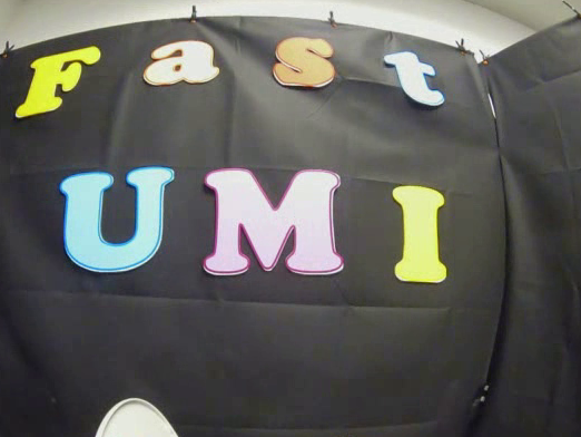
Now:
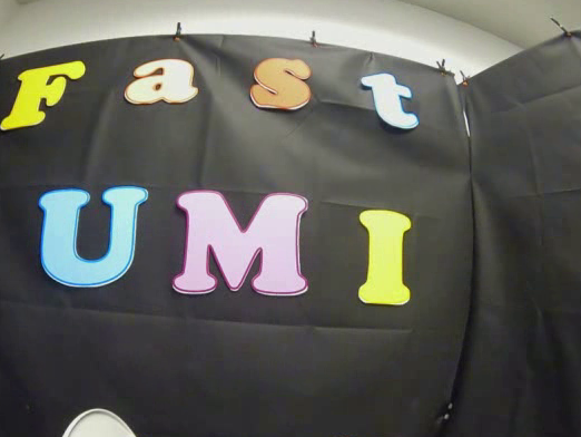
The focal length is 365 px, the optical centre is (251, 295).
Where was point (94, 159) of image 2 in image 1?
[115, 142]
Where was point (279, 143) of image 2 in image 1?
[307, 120]
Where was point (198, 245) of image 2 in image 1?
[229, 225]
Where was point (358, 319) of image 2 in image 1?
[396, 298]
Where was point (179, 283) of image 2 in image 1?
[211, 264]
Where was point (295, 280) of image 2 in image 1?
[330, 258]
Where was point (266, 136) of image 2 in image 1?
[293, 113]
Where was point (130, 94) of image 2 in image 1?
[149, 76]
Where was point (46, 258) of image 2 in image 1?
[69, 243]
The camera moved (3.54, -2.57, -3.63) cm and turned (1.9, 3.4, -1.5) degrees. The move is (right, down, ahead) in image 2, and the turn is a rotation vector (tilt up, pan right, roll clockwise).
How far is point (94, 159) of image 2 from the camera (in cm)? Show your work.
In image 1: (115, 142)
Lens distortion: too large to triangulate
Depth ≈ 94.5 cm
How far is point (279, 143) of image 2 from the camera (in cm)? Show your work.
In image 1: (307, 120)
Lens distortion: too large to triangulate
Depth ≈ 101.4 cm
